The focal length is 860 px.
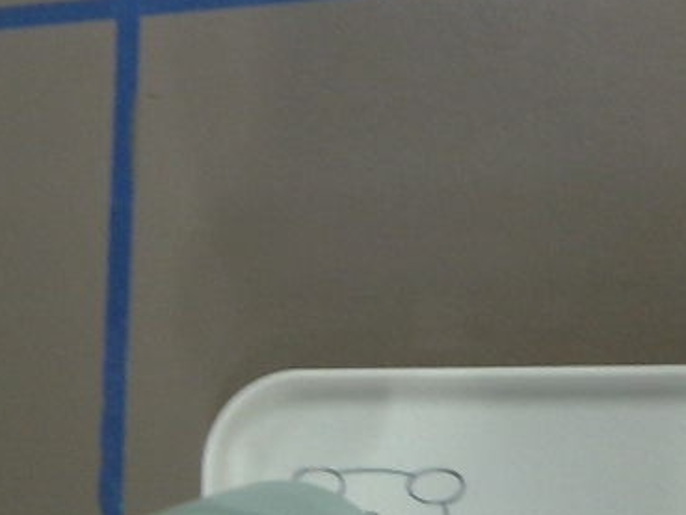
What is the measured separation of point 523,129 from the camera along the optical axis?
310 mm

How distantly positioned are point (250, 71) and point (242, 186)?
0.148ft

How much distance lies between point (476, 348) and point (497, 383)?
0.015 meters

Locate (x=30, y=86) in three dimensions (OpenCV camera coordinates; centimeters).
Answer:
(-12.7, -7.0, 34.7)

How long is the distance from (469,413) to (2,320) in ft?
0.609

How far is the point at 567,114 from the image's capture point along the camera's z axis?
30.8 cm

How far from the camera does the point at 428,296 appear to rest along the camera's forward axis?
0.313 metres

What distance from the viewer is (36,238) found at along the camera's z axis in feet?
1.121

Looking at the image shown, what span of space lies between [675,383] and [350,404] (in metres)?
0.112

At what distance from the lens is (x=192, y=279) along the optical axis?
0.329 metres

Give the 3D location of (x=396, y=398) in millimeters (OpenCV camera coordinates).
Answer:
(19, 50, 307)

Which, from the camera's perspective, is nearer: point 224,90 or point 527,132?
point 527,132

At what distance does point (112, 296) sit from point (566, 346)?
0.563 ft

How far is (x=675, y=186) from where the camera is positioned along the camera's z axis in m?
0.300

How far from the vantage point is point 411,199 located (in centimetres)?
31.6

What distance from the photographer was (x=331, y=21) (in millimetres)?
326

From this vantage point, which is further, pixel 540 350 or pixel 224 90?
pixel 224 90

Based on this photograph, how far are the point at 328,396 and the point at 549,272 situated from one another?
0.298 feet

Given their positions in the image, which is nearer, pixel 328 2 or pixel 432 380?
pixel 432 380

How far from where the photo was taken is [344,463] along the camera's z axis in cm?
30.9

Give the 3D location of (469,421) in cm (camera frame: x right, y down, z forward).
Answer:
(4.4, 5.7, 30.2)
